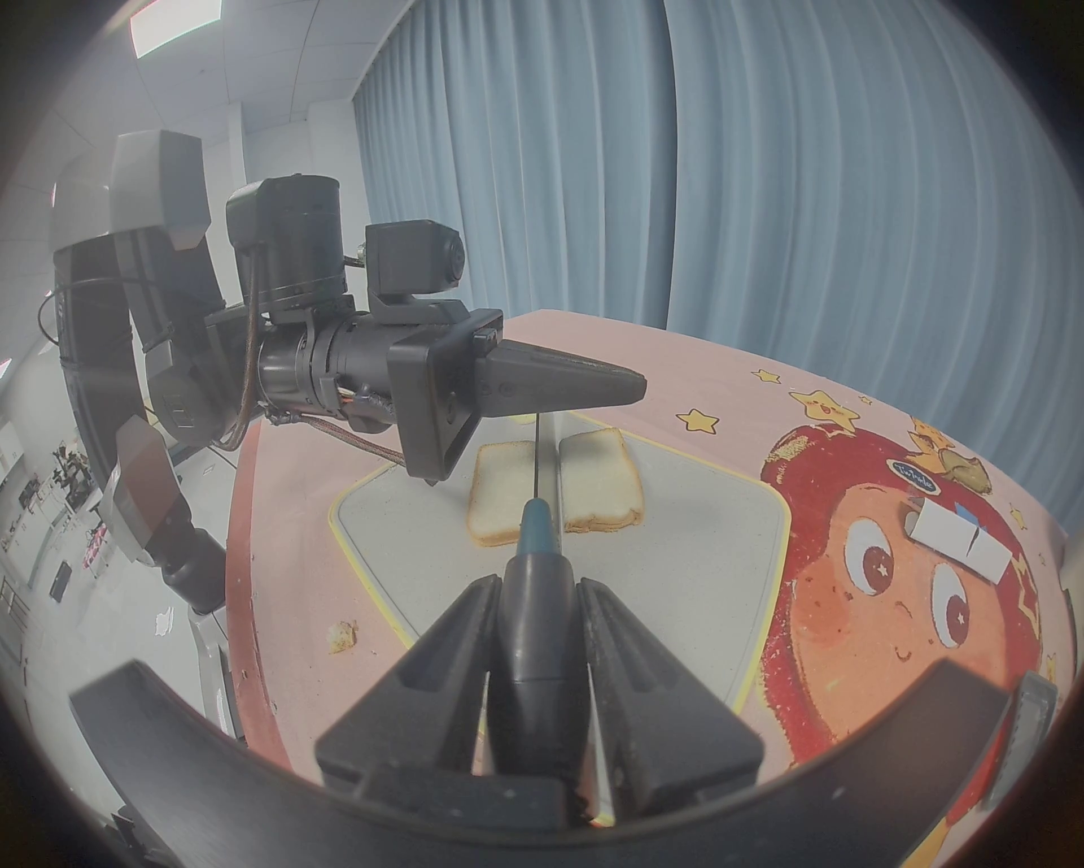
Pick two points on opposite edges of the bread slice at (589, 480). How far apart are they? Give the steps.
True span ≈ 4.7 cm
Edge pixels: (561, 483), (639, 477)
Apparent span = √((639 - 561)² + (483 - 477)²) = 78 px
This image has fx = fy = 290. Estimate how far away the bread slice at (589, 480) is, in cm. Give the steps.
Depth = focal length × true span / apparent span = 290 × 4.7 / 78 = 17.5 cm
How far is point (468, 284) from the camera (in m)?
1.591
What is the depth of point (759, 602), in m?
0.108
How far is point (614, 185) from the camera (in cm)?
74.9
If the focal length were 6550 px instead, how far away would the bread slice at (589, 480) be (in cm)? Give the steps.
Depth = focal length × true span / apparent span = 6550 × 4.7 / 78 = 394.7 cm
